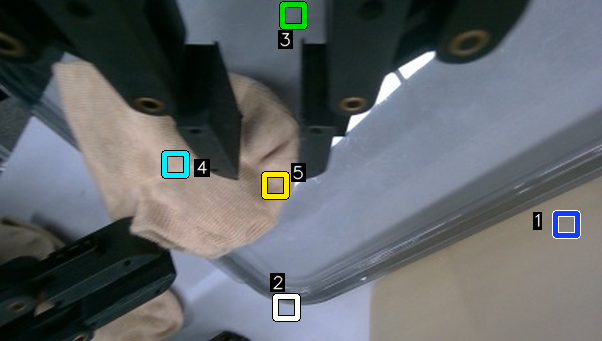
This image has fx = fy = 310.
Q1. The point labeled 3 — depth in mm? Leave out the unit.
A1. 104

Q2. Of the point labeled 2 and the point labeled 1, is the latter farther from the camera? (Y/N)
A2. N

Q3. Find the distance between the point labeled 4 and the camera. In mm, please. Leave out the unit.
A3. 97

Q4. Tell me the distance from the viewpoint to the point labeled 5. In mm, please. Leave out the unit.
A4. 100

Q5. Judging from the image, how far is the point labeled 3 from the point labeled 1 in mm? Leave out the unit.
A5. 120

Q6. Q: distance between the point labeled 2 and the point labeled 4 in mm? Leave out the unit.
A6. 126

